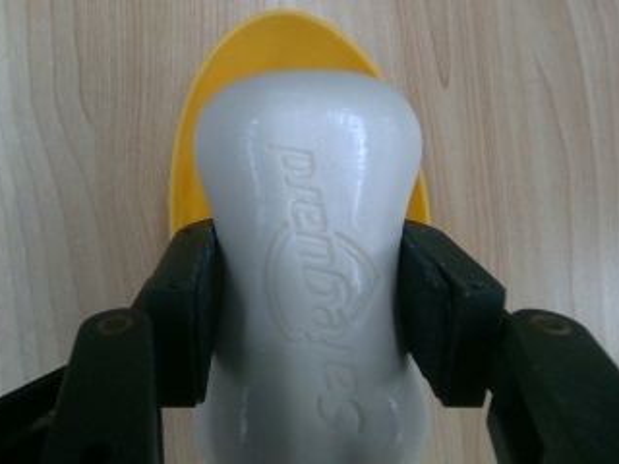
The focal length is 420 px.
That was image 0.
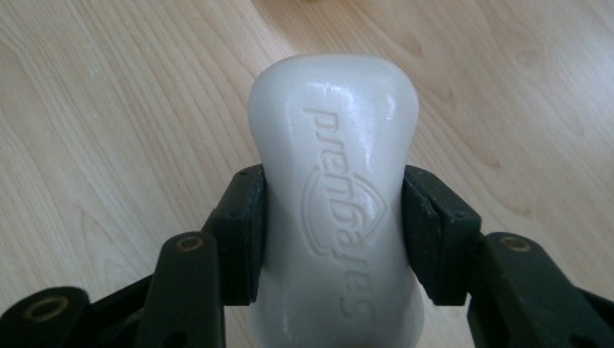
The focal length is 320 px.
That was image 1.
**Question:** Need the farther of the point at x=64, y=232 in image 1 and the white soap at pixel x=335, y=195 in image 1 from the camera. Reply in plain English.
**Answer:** The point at x=64, y=232 in image 1 lies farther out.

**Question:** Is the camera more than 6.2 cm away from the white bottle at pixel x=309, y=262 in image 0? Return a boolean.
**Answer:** true

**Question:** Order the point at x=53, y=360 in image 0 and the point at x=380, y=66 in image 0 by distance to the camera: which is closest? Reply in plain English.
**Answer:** I'd say the point at x=53, y=360 in image 0.

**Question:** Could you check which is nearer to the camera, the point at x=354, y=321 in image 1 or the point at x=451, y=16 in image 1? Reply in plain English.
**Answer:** The point at x=354, y=321 in image 1 is in front.

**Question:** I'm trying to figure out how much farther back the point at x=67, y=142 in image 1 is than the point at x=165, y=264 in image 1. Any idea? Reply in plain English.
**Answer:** by 12.4 cm

